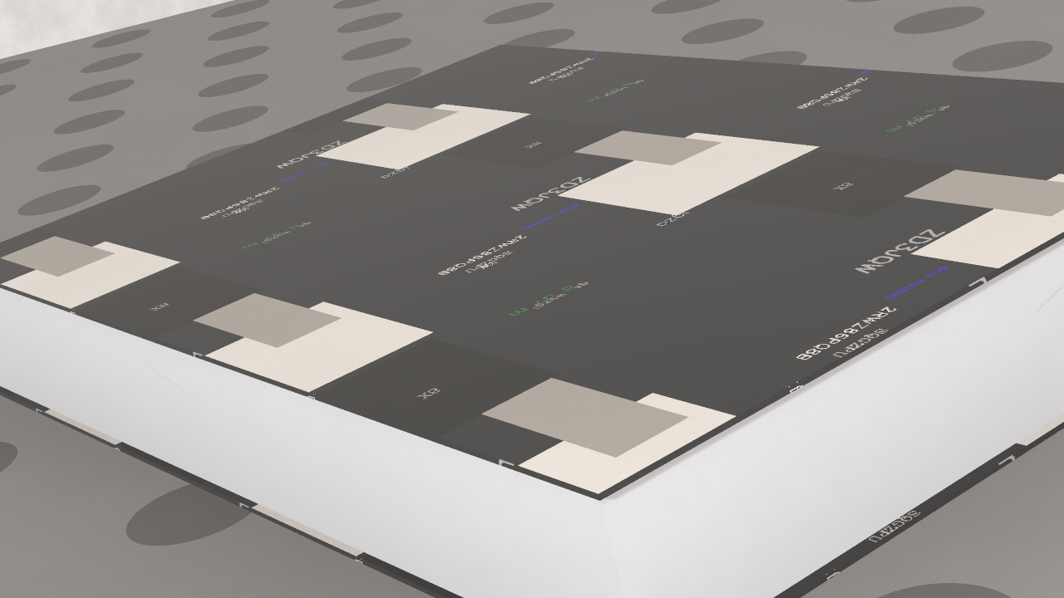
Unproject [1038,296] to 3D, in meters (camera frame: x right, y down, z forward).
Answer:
(0.076, 0.000, 0.299)

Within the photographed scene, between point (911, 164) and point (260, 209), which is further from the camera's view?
point (260, 209)

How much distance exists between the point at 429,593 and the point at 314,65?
1.352ft

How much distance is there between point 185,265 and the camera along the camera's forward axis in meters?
0.39

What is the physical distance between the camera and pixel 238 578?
321 mm

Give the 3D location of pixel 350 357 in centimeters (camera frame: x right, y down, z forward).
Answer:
(-2.9, 0.9, 31.7)

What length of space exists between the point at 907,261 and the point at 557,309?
55 millimetres

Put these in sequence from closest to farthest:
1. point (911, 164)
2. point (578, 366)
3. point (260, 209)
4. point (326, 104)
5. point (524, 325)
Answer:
point (578, 366)
point (524, 325)
point (911, 164)
point (260, 209)
point (326, 104)

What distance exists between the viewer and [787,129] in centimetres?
38.0

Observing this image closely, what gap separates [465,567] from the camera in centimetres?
29.1

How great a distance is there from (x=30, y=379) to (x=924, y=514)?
209 millimetres

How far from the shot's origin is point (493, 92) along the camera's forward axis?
1.516 feet

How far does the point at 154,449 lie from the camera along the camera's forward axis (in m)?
0.38

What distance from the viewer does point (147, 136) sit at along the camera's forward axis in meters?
0.64

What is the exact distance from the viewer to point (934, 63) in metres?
0.51

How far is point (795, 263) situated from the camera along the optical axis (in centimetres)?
31.1

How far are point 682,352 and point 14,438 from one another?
176 millimetres

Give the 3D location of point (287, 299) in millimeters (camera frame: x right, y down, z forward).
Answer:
(-43, 0, 352)

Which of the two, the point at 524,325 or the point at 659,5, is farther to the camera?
the point at 659,5

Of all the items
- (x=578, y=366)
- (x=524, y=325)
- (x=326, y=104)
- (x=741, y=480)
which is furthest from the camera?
(x=326, y=104)

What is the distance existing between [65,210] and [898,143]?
11.71 inches

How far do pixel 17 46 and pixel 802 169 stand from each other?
2.84 meters

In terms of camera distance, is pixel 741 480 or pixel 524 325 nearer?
pixel 741 480
